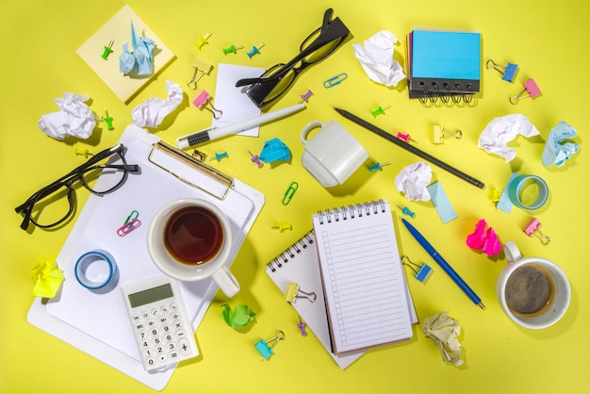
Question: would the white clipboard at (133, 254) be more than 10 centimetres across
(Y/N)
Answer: Y

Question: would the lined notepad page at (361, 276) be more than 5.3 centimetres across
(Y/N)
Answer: Y

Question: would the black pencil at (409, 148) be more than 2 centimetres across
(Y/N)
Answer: N

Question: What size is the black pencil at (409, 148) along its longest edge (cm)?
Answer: Around 19.1 centimetres

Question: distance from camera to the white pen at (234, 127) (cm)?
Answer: Around 72.0 centimetres

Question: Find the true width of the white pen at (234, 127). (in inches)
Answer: Around 0.4 inches

